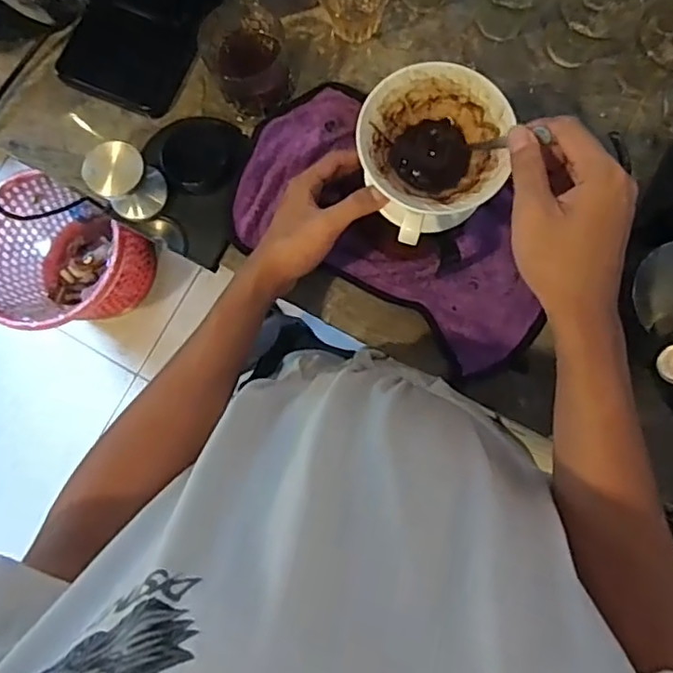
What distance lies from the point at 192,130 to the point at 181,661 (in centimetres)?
47.0

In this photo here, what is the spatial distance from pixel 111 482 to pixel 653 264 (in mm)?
418

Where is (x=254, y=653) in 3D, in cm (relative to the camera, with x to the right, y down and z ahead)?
(-2.7, 10.4, 23.0)

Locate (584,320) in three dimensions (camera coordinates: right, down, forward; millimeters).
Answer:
(149, -12, 357)

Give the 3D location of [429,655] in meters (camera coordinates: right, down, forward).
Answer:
(0.035, 0.112, 0.242)

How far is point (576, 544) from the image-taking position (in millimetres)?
377

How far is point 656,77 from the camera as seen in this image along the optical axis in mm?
554

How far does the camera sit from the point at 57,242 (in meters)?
1.462

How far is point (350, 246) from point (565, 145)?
0.264 meters

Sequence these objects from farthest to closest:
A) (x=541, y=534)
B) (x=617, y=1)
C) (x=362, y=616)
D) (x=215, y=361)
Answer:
1. (x=617, y=1)
2. (x=215, y=361)
3. (x=541, y=534)
4. (x=362, y=616)

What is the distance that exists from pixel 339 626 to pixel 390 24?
1.871 ft

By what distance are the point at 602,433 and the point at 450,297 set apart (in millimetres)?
243

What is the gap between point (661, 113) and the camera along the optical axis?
589 millimetres

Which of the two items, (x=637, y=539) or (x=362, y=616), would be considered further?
(x=637, y=539)

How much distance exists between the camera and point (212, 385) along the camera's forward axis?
1.588 ft

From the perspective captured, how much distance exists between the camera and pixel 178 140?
573 millimetres

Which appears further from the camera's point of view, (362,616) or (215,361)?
(215,361)

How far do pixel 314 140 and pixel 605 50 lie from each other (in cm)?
32.3

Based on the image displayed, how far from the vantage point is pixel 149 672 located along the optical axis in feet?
0.744

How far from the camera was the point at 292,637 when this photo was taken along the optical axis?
0.775 feet

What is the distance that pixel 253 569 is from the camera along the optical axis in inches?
10.54

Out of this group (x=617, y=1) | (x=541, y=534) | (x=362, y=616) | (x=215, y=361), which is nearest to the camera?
(x=362, y=616)

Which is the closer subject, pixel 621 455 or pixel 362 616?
pixel 362 616
